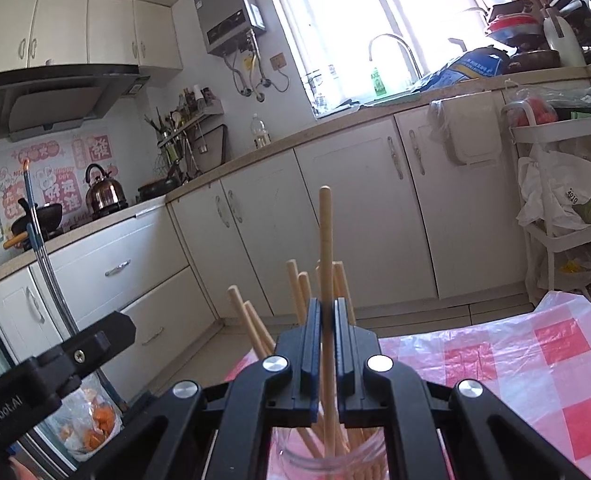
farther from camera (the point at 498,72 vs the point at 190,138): The point at 190,138.
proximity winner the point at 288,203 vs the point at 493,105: The point at 493,105.
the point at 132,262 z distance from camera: 113.2 cm.
